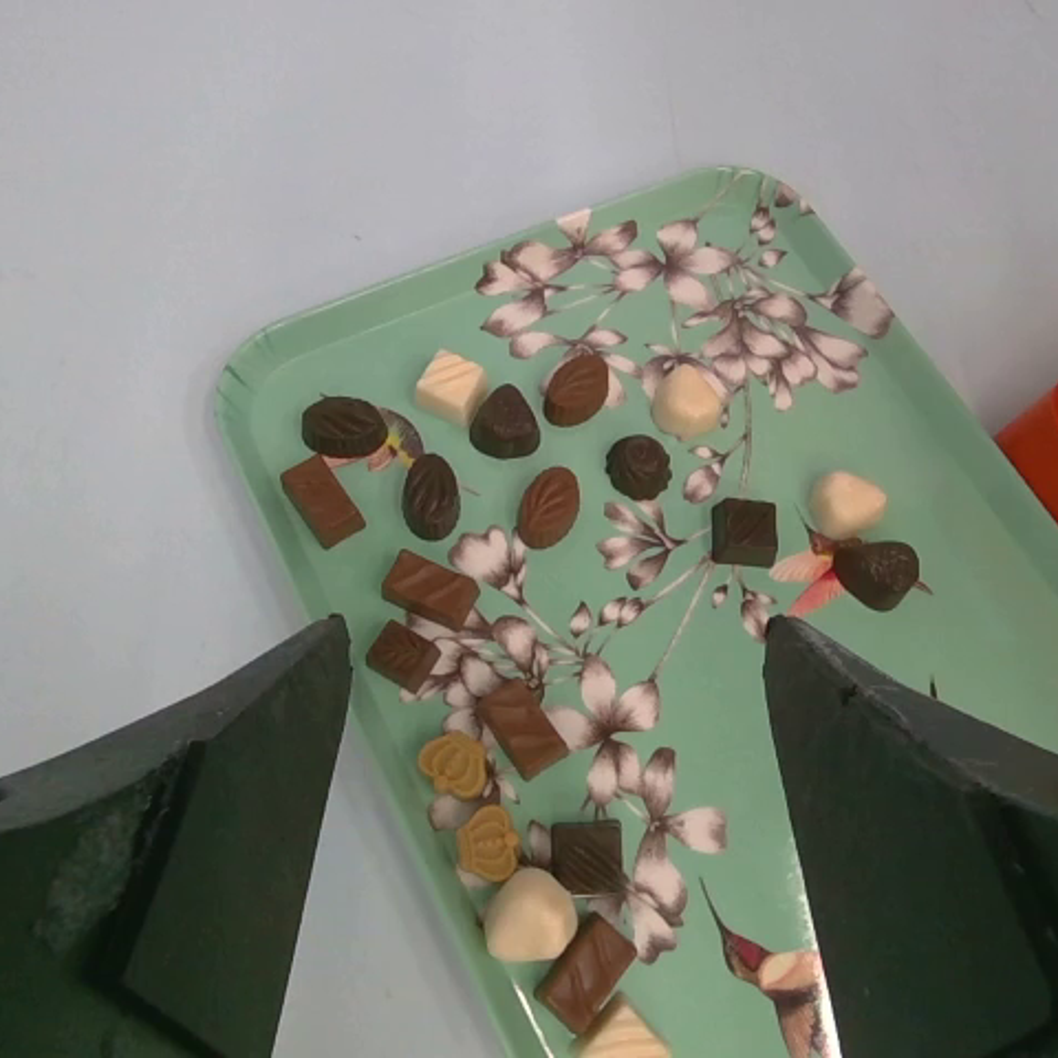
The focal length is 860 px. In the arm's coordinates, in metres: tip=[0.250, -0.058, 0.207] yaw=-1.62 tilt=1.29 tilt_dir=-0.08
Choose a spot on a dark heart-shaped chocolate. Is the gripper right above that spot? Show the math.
Dark heart-shaped chocolate: pixel (505, 428)
Going straight down, the gripper lands at: (513, 785)
Gap right in the picture ≈ -0.006 m
Gap up in the picture ≈ 0.146 m
Picture right, in the arm's axes = (cos(yaw), sin(yaw)) = (cos(-1.62), sin(-1.62)) = (-0.049, -0.999)
Picture up, in the arm's axes = (-sin(yaw), cos(yaw)) = (0.999, -0.049)
Move = gap right × picture right + gap up × picture up = -0.006 × (-0.049, -0.999) + 0.146 × (0.999, -0.049) = (0.146, -0.001) m
Goal = tip + move = (0.250, -0.058) + (0.146, -0.001) = (0.396, -0.059) m
Length of the move = √(0.146² + (-0.001)²) = 0.146 m
Lined up (within 0.02 m)? 0.146 ≥ 0.02, so no
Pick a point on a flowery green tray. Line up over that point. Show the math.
Flowery green tray: pixel (713, 270)
Going straight down, the gripper lands at: (513, 785)
Gap right in the picture ≈ 0.097 m
Gap up in the picture ≈ 0.250 m
Picture right, in the arm's axes = (cos(yaw), sin(yaw)) = (cos(-1.62), sin(-1.62)) = (-0.049, -0.999)
Picture up, in the arm's axes = (-sin(yaw), cos(yaw)) = (0.999, -0.049)
Move = gap right × picture right + gap up × picture up = 0.097 × (-0.049, -0.999) + 0.250 × (0.999, -0.049) = (0.245, -0.109) m
Goal = tip + move = (0.250, -0.058) + (0.245, -0.109) = (0.495, -0.167) m
Length of the move = √(0.245² + (-0.109)²) = 0.268 m
Lined up before moving (within 0.02 m)? 0.268 ≥ 0.02, so no
